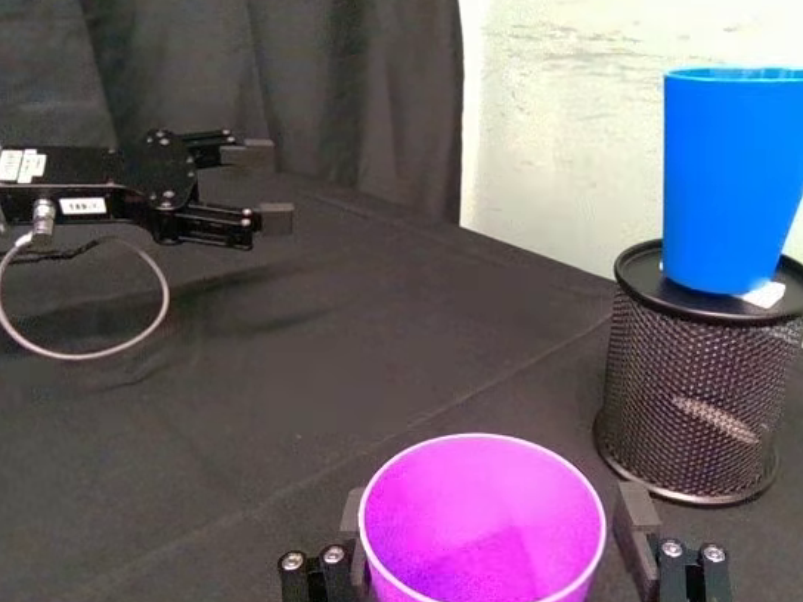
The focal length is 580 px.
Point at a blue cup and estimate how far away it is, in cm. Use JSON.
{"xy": [747, 183], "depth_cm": 20.7}
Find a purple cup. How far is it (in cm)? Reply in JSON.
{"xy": [480, 528], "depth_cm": 16.7}
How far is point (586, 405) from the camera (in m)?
0.335
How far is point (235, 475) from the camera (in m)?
0.278
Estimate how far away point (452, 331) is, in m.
0.416
